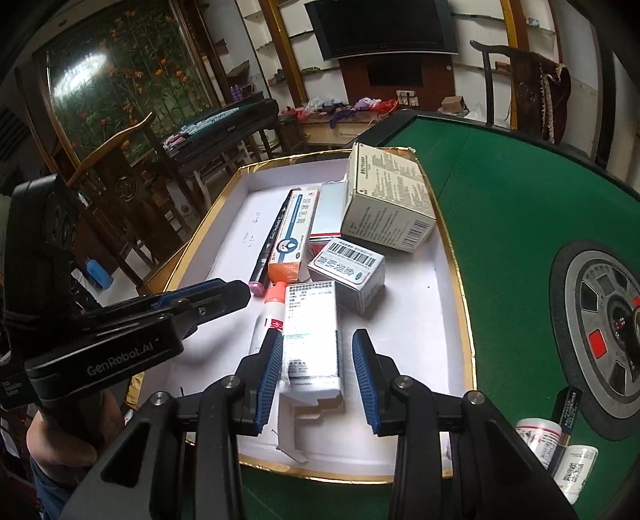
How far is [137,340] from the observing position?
0.254 ft

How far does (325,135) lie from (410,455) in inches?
96.91

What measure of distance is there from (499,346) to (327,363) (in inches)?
5.14

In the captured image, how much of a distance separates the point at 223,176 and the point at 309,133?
3.434ft

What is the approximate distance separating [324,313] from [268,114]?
177.0 cm

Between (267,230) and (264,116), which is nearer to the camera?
(267,230)

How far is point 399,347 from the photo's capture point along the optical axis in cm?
16.2

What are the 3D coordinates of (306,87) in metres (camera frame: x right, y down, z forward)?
(-0.114, -2.060, 2.220)

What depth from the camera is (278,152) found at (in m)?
2.423

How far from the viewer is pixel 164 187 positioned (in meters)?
1.763

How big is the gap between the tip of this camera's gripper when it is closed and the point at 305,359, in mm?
18

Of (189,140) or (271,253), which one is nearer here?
(271,253)

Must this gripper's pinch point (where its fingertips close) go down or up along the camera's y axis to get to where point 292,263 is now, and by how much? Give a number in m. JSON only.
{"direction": "up", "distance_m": 0.042}

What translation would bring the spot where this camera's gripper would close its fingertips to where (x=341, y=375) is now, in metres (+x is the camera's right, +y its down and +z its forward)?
(0.014, 0.025, 0.006)

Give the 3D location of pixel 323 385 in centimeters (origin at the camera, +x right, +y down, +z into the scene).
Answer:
(0.4, 6.2, 12.4)

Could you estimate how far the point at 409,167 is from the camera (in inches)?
8.77

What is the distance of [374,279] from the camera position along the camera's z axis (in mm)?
172

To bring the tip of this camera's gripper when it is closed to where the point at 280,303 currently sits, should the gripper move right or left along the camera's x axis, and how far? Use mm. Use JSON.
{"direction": "left", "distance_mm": 27}

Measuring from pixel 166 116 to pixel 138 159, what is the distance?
0.598 meters

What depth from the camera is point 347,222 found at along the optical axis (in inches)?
7.50

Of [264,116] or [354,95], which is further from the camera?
[354,95]

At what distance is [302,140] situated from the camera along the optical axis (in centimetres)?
219.4

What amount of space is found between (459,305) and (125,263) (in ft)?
3.288

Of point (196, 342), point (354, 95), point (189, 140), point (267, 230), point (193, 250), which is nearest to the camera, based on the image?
point (196, 342)

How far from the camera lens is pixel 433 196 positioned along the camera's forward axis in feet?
0.646

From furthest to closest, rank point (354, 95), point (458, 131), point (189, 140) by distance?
point (354, 95)
point (189, 140)
point (458, 131)

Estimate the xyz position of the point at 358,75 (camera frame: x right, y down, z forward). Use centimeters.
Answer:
(39.5, -186.8, 178.3)
